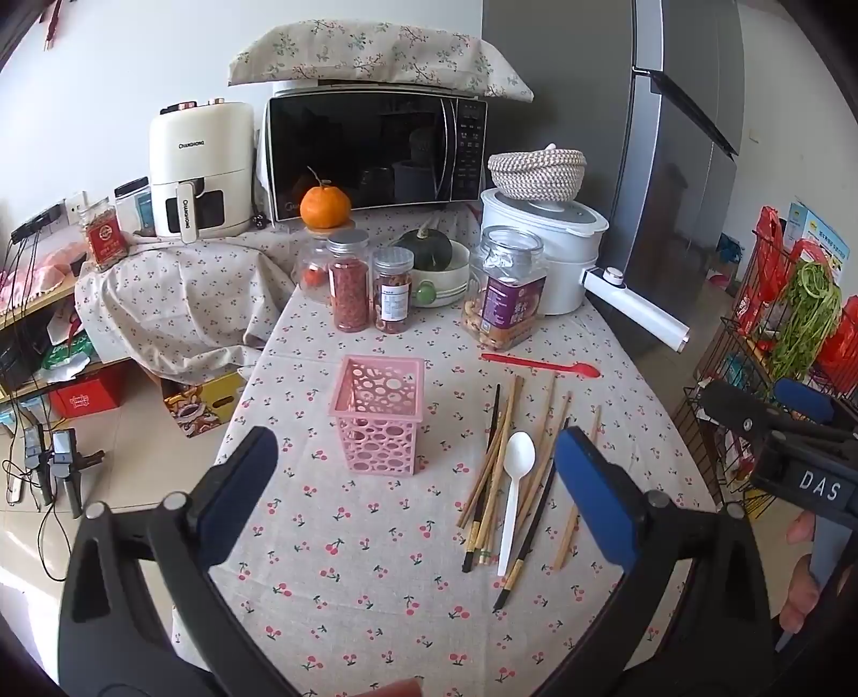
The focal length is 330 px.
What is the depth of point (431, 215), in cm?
73.0
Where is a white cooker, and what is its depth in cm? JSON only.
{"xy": [570, 231], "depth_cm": 42.8}
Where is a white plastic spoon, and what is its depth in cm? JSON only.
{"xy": [519, 458], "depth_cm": 32.5}
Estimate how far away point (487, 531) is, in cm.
26.2
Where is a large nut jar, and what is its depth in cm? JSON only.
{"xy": [508, 265], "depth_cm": 41.0}
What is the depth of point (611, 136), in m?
0.495
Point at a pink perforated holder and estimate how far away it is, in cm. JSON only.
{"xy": [379, 436], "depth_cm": 27.7}
